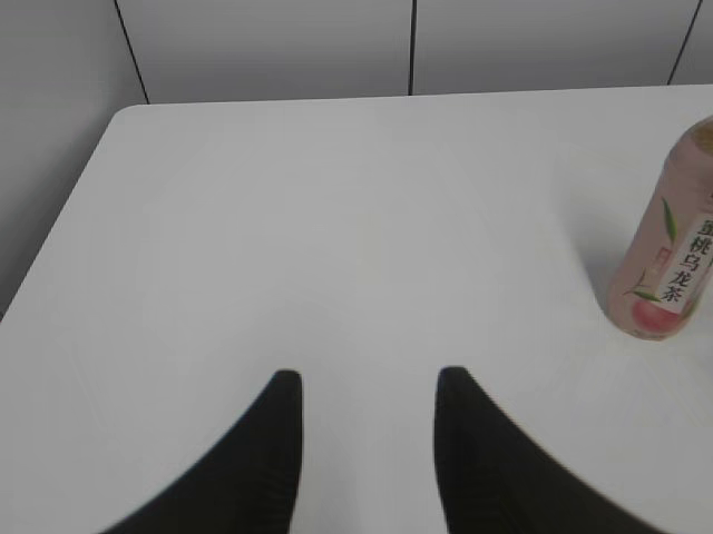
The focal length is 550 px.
Operator: How far away from the viewer does the spot at pixel (93, 488) sit? Reply in plain English.
Robot: Around 366 mm.
Operator: Give the pixel coordinates of a bottle.
Robot: (668, 256)
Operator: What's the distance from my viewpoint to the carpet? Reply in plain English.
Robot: No carpet in view, so I can't say.
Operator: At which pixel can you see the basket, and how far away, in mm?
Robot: I can't see the basket here.
